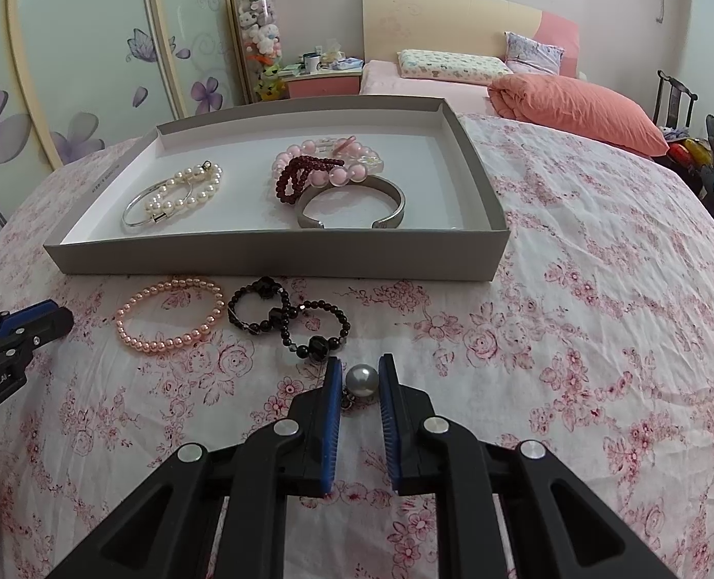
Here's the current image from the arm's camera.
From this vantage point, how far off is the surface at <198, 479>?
Around 5.7 centimeters
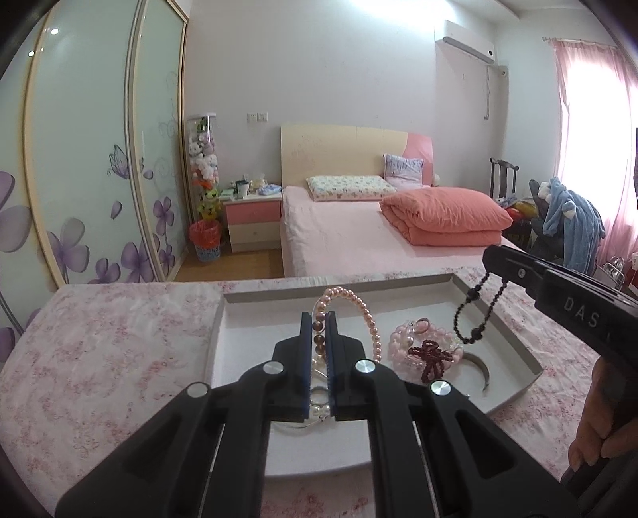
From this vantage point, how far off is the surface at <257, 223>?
Around 189.6 centimeters
